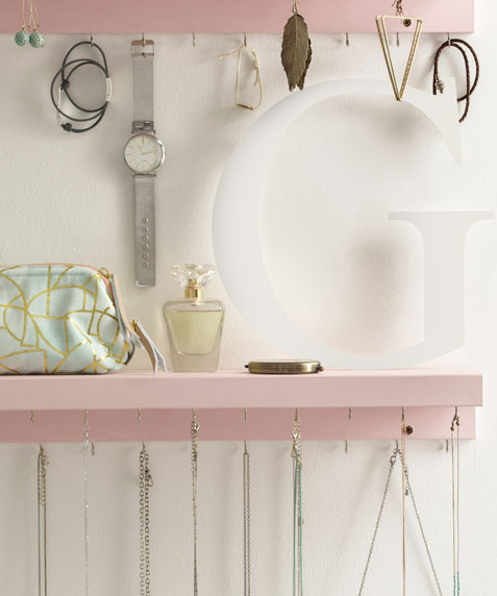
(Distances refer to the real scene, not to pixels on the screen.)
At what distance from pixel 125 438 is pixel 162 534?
0.12 meters

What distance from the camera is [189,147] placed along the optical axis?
1.37 metres

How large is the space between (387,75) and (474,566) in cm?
58

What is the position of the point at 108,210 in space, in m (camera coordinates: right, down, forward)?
(-0.16, -0.10, 1.38)

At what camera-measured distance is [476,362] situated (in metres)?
1.37

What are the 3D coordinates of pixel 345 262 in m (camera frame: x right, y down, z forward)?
(0.11, -0.04, 1.37)

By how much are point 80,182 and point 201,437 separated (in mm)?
325

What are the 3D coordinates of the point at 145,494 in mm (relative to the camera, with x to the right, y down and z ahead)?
(-120, 228, 1366)

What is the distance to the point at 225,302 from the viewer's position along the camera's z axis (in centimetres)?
137

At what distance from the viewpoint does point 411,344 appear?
1365 millimetres

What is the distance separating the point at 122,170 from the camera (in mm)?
1377

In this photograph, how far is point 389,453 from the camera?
4.47 feet

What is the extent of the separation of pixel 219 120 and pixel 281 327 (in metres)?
0.26

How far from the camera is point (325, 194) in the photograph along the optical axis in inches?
54.1

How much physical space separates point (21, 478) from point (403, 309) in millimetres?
488

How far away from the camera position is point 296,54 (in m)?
1.28

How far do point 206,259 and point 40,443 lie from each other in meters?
0.29

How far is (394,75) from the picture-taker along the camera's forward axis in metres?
1.36
